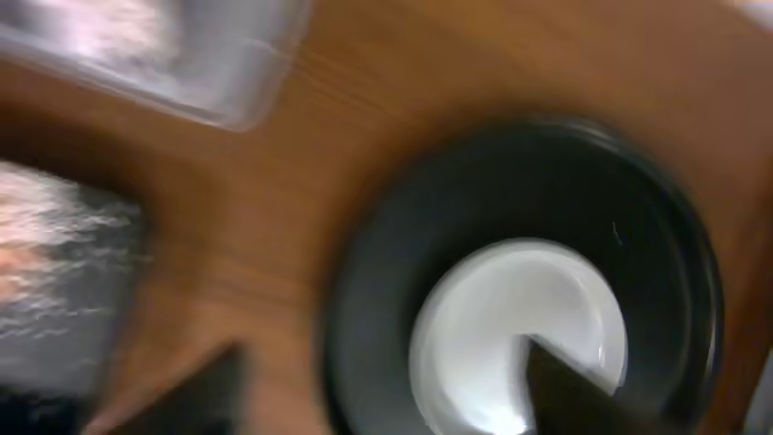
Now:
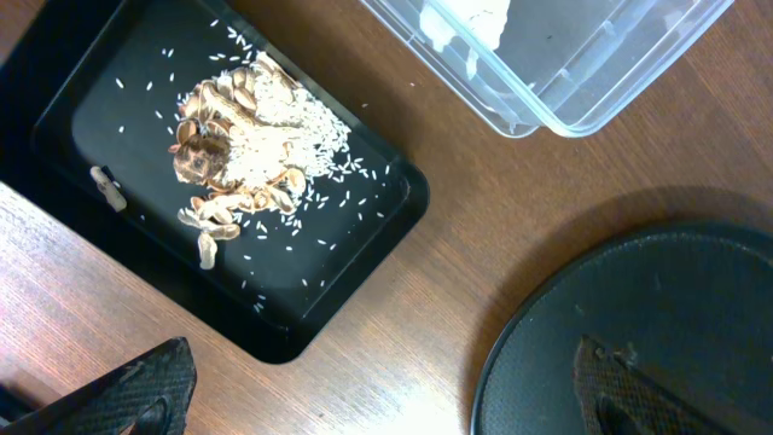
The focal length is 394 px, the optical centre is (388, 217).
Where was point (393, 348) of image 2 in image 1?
hidden
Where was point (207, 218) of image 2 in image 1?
out of view
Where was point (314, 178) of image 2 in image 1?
[44, 246]
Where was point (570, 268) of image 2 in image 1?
[366, 231]
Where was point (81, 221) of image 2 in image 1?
out of view
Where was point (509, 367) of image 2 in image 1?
[357, 360]
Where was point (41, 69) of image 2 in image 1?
out of view
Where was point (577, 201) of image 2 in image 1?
[345, 161]
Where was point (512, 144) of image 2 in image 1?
[248, 131]
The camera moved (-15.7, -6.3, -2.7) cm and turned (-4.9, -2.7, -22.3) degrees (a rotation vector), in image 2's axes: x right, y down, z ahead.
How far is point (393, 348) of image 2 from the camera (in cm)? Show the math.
Match in image 1: hidden, so can't triangulate
Depth by eye ≈ 34.9 cm
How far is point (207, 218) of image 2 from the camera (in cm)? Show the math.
Match in image 1: out of view, so can't triangulate
Depth by eye ≈ 30.8 cm
